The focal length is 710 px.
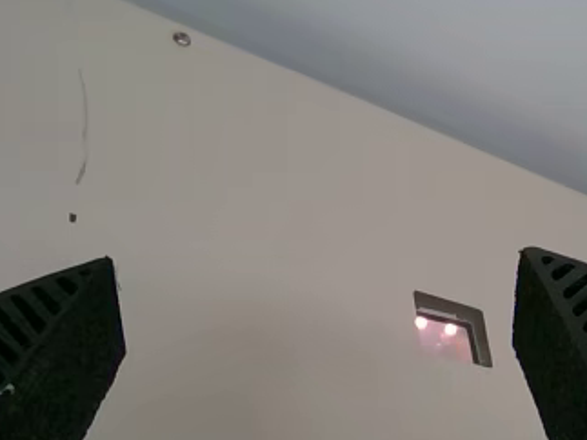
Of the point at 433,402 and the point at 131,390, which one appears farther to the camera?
the point at 433,402

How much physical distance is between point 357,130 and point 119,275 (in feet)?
0.851

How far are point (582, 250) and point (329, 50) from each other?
291mm

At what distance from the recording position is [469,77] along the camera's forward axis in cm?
65.6

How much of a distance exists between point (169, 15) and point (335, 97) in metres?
0.156

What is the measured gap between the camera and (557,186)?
67.5 centimetres

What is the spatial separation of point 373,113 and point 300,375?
278mm

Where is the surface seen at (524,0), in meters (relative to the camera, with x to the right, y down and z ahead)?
(0.198, -0.187, 0.603)

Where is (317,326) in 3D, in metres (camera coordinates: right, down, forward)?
(0.015, 0.068, 0.449)

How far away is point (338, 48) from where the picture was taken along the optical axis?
0.637 m

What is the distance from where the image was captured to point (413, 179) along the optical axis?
0.586m

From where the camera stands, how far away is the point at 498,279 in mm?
556

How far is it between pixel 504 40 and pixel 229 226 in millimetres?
322

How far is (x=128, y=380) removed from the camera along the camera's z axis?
1.219ft

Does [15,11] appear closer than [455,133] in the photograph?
Yes

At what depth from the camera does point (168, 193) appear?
0.463 metres

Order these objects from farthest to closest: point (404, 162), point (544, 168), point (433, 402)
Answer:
point (544, 168)
point (404, 162)
point (433, 402)

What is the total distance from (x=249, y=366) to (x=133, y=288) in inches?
3.12

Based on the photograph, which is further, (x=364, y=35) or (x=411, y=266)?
(x=364, y=35)

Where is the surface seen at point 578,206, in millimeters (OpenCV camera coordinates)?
(279, -14, 672)

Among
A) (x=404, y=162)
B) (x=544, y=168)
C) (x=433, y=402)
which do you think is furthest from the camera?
(x=544, y=168)

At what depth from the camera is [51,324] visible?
0.111 metres

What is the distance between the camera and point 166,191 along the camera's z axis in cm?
46.5
